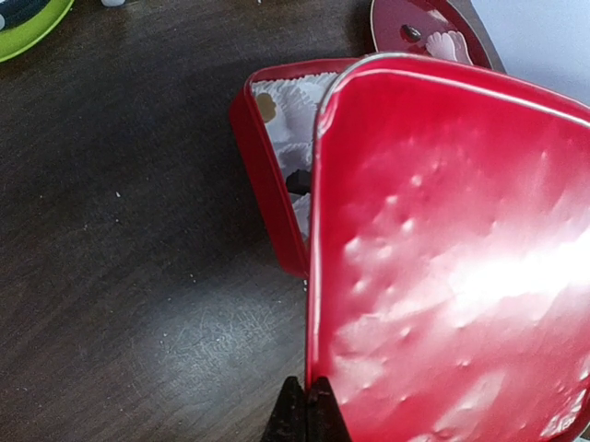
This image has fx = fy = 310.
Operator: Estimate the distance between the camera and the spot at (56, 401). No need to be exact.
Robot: 19 centimeters
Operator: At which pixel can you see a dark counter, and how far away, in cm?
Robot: (120, 230), 23 centimeters
